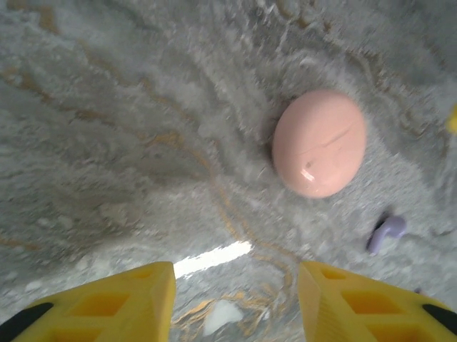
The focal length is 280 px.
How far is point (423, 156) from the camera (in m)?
0.204
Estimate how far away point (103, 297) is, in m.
0.068
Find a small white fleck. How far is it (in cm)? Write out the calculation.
Location: (223, 315)
Opposite edges: (203, 322), (237, 306)
Apparent span = sqrt((237 - 203)**2 + (322 - 306)**2) = 38 px
Physical span ~ 1.9 cm
Depth = focal length * physical span / apparent span = 280 * 1.9 / 38 = 14.0 cm
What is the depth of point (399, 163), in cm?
19.1
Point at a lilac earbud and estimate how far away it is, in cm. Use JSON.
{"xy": [386, 232], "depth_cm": 18.8}
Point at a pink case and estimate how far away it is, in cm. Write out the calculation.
Location: (319, 142)
Opposite edges: (295, 191), (343, 94)
Apparent span = sqrt((343 - 295)**2 + (191 - 94)**2) = 108 px
Physical span ~ 4.8 cm
Depth = focal length * physical span / apparent span = 280 * 4.8 / 108 = 12.4 cm
